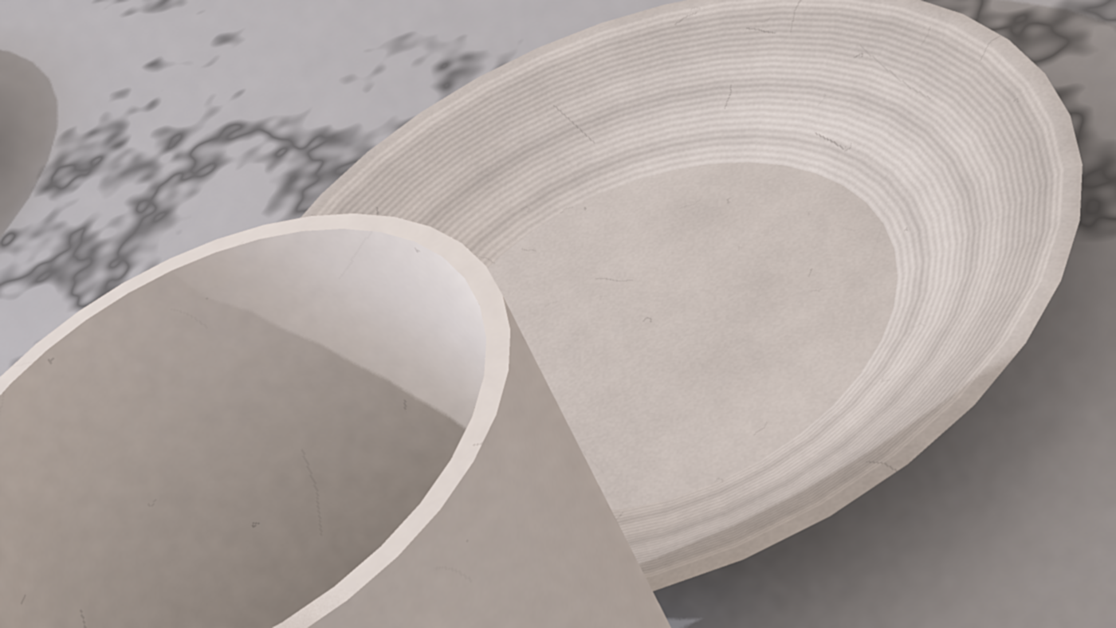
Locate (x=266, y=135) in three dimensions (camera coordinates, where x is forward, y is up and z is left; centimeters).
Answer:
(51.5, 4.6, 7.4)

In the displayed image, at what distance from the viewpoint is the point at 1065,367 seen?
0.352 meters

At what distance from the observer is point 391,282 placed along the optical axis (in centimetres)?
26.8

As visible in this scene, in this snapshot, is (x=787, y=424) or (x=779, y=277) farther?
(x=779, y=277)

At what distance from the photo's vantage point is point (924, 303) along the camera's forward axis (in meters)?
0.367

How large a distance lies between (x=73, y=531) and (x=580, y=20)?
0.256 meters

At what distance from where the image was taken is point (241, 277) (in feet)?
0.901

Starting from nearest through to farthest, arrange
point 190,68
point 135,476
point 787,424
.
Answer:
point 135,476 → point 787,424 → point 190,68

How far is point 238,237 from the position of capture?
273 mm

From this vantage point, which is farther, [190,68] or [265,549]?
[190,68]

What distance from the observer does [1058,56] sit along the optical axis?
0.420m

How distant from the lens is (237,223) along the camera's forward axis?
48.8cm

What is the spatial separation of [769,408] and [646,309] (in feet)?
0.143

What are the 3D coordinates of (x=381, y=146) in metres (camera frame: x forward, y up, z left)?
(0.448, 0.037, 0.039)

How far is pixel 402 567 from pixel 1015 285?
0.164 m

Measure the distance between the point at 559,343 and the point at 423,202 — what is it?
56mm

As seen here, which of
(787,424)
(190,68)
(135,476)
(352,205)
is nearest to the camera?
(135,476)

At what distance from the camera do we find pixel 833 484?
325mm

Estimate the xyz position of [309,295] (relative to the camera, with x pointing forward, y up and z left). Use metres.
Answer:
(0.276, 0.003, 0.034)

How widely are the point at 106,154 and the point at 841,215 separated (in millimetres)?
226

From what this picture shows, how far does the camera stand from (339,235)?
26.6cm

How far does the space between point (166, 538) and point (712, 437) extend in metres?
0.114
